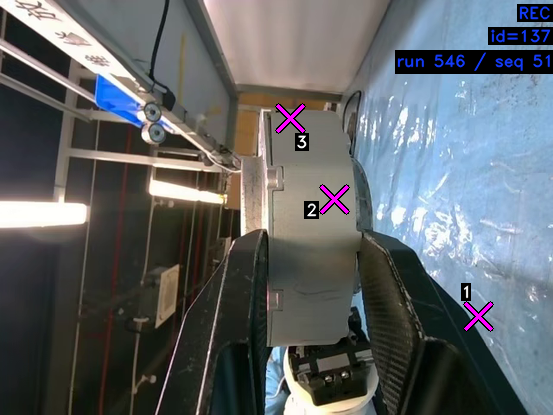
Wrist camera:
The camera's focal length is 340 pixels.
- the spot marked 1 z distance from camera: 261 millimetres
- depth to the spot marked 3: 115 millimetres
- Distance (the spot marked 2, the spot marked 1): 233 millimetres
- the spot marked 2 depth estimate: 96 millimetres
